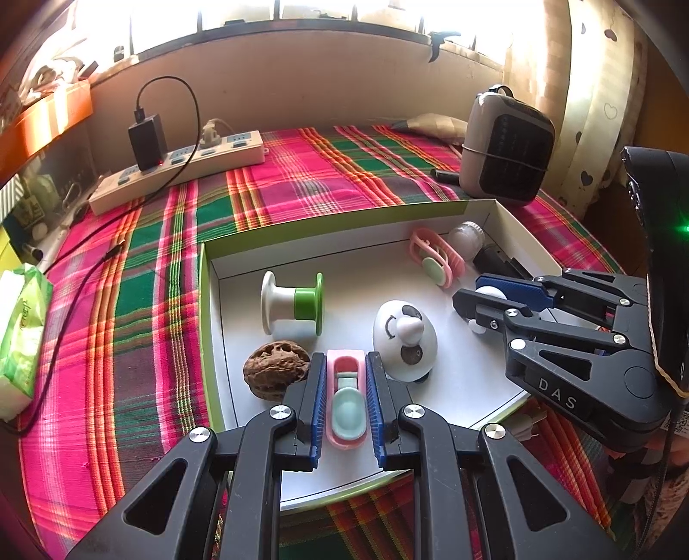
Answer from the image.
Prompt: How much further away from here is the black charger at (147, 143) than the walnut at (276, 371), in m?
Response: 0.110 meters

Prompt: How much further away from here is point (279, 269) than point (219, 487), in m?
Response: 0.120 meters

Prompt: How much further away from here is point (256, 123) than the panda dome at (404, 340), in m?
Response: 0.268 meters

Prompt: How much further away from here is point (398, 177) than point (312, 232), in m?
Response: 0.111 meters

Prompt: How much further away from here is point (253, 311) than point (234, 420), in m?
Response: 0.046 meters

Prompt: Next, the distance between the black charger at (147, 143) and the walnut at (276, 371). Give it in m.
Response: 0.322 meters

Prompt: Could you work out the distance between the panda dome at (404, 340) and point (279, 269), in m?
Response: 0.097 meters

